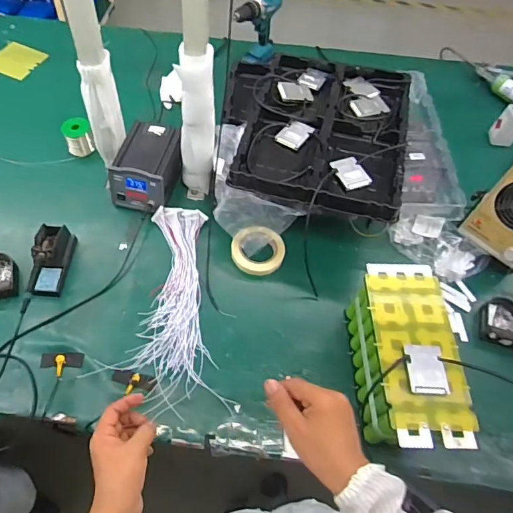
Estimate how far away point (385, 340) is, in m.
0.745
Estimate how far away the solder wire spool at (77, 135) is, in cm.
112.8
